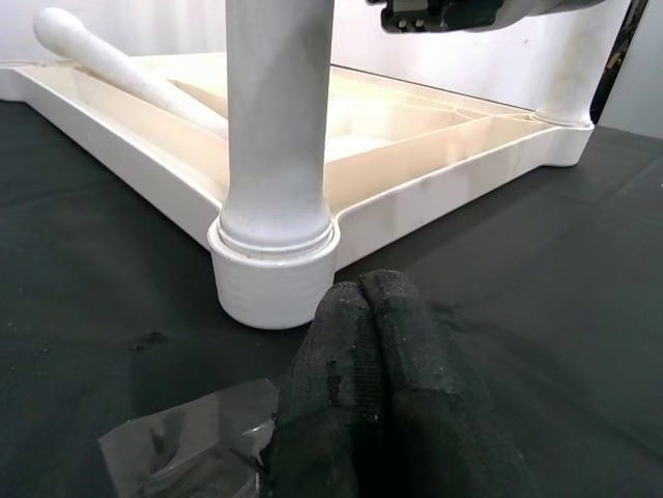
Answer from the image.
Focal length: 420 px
1. How much distance separates the camera from point (415, 353)?
A. 13 cm B. 6 cm
B
2. What's the depth to the socket located at (274, 280)?
A. 8 cm B. 17 cm C. 26 cm D. 11 cm
B
3. the camera and point (194, 335) less than 30 cm apart?
A. No B. Yes
B
